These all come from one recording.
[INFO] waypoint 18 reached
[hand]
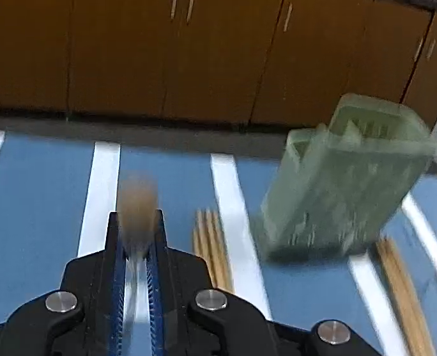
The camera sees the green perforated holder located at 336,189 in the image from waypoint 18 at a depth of 0.31 metres.
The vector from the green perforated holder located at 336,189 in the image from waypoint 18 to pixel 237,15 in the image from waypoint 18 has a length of 1.19 metres.
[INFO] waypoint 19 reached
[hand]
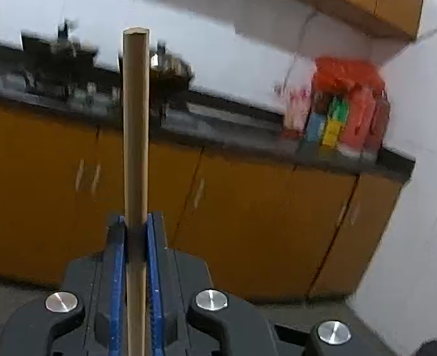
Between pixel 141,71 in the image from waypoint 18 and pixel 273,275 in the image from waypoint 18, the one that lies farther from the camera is pixel 141,71 in the image from waypoint 18.
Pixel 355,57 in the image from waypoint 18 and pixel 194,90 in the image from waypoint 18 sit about 0.72 metres from each other.
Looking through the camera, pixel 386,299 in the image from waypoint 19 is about 1.88 metres away.
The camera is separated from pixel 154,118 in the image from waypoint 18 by 1.58 metres.
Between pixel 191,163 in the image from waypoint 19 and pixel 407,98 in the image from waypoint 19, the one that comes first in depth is pixel 191,163 in the image from waypoint 19.
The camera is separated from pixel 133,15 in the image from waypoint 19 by 1.65 metres.
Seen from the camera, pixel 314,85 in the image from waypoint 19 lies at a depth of 2.07 metres.
